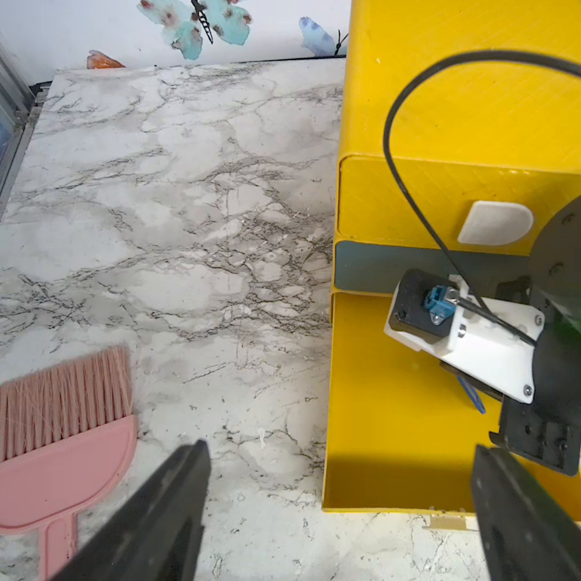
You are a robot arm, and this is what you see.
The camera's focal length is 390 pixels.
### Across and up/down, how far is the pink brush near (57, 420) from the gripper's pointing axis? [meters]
Left: 0.237 m; down: 0.186 m.

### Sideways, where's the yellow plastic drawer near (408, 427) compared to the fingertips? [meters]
Right: 0.061 m.

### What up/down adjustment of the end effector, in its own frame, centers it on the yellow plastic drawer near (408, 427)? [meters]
Down: 0.200 m.

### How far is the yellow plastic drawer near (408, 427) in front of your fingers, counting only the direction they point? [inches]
Approximately 6.7 in.

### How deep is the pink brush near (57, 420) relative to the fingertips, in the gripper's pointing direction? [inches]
Approximately 6.5 in.

